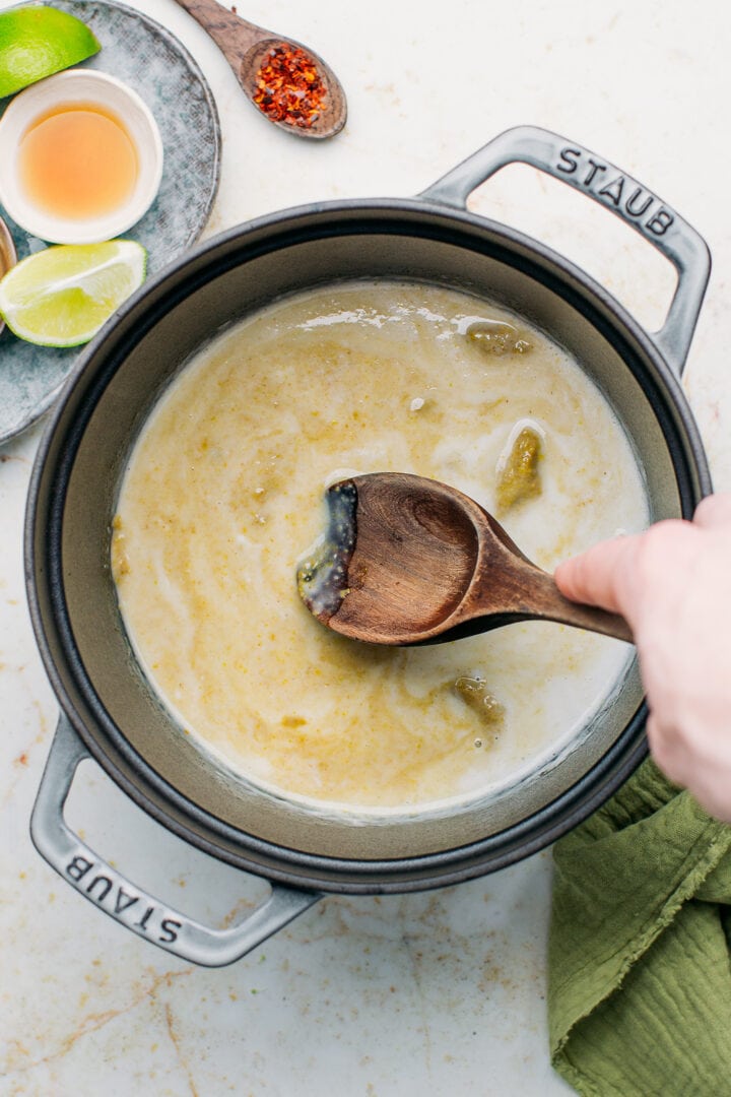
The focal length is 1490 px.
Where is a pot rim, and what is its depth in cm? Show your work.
Location: (129, 757)
Edges: (272, 878), (419, 197)
Size in pixels = sqrt((419 - 272)^2 + (878 - 197)^2) = 697 px
True size ≈ 24.9 cm
Distance = focal length * true size / size in pixels = 1490 * 24.9 / 697 = 53.2 cm
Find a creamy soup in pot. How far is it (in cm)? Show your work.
Location: (270, 519)
Edges: (291, 795), (437, 286)
Size in pixels = sqrt((437 - 291)^2 + (795 - 286)^2) = 530 px
True size ≈ 21.1 cm
Distance = focal length * true size / size in pixels = 1490 * 21.1 / 530 = 59.3 cm
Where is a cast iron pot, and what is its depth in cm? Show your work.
Location: (92, 490)
Edges: (119, 917), (552, 134)
Size in pixels = sqrt((552 - 119)^2 + (917 - 134)^2) = 895 px
True size ≈ 33.3 cm
Distance = focal length * true size / size in pixels = 1490 * 33.3 / 895 = 55.4 cm
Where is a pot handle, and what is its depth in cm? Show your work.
Location: (134, 896)
Edges: (36, 802), (248, 951)
Size in pixels = sqrt((248 - 36)^2 + (951 - 802)^2) = 259 px
True size ≈ 9.1 cm
Distance = focal length * true size / size in pixels = 1490 * 9.1 / 259 = 52.4 cm
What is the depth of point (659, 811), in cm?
58.8
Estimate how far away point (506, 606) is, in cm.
50.8
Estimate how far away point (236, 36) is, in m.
0.611
